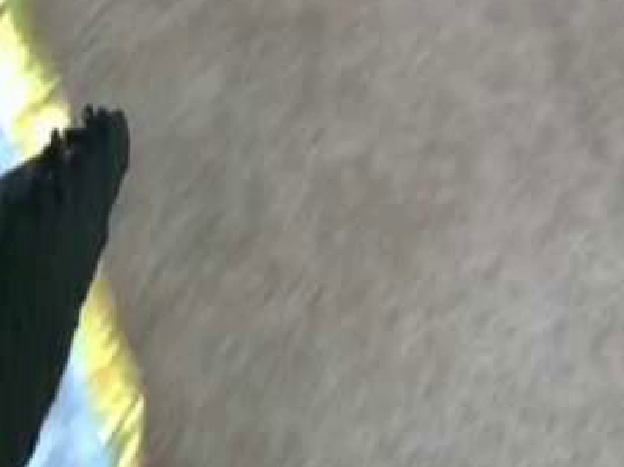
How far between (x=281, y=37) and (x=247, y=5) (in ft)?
0.042

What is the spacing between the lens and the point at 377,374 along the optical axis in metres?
0.251

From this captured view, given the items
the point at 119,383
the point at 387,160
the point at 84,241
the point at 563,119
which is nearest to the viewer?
the point at 84,241

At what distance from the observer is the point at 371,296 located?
0.826 feet

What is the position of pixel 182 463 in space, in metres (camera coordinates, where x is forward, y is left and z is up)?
(0.212, 0.033, -0.045)

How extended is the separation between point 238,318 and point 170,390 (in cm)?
2.4

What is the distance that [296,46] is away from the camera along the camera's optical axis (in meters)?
0.239

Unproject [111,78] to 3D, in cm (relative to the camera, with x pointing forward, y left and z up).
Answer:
(20.6, 5.2, 3.1)

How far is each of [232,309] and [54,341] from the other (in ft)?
0.394

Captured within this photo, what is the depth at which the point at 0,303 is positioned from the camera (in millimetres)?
90

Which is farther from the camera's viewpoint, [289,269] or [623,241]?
[623,241]

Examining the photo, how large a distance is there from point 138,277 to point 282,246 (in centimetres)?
4.5

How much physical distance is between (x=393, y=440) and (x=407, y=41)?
101 mm

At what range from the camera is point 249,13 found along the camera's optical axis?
9.04 inches

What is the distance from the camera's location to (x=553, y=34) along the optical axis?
31.5cm

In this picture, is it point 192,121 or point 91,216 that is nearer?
point 91,216

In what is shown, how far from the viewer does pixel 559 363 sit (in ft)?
1.001

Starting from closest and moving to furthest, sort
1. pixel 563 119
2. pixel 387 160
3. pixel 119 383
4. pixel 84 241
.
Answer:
pixel 84 241 → pixel 119 383 → pixel 387 160 → pixel 563 119

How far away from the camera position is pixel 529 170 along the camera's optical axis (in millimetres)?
301

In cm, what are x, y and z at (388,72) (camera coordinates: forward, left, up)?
(26.0, -2.7, 4.1)

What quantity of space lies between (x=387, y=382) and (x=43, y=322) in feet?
0.548

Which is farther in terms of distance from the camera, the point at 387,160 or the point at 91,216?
the point at 387,160

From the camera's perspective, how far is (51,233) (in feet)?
0.331
